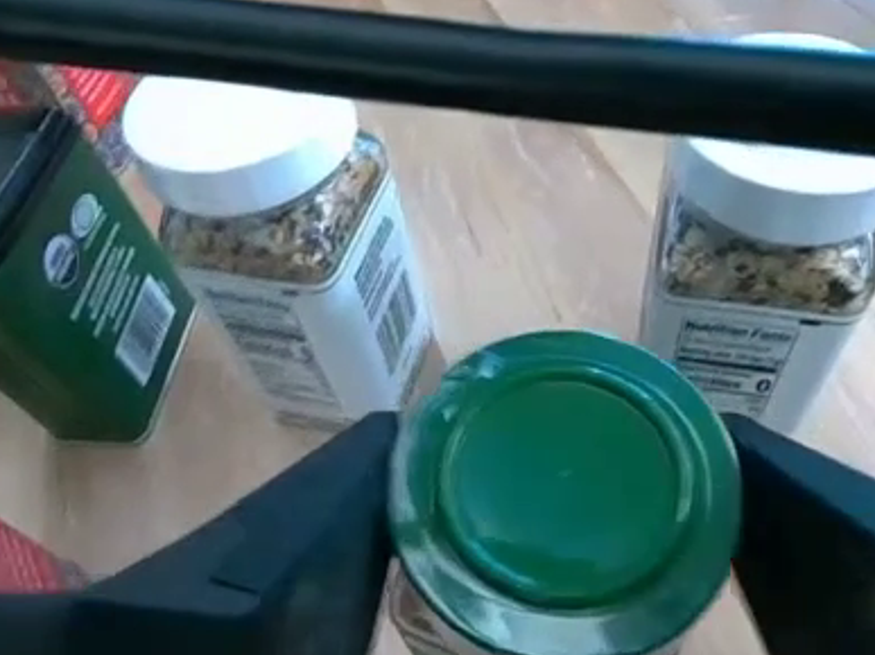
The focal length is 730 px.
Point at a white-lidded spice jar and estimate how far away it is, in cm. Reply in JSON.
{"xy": [263, 166], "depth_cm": 13.6}
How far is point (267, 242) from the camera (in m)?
0.15
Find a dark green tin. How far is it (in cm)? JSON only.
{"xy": [16, 258], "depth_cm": 17.1}
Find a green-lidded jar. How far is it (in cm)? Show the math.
Position in the image: (564, 461)
Edge pixels: (392, 526), (738, 526)
Apparent span = 738 - 392 = 346 px
True span ≈ 4.0 cm
Distance from the camera = focal length * true span / apparent span = 730 * 4.0 / 346 = 8.4 cm
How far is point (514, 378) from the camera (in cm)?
9.1
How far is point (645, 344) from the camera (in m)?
0.17
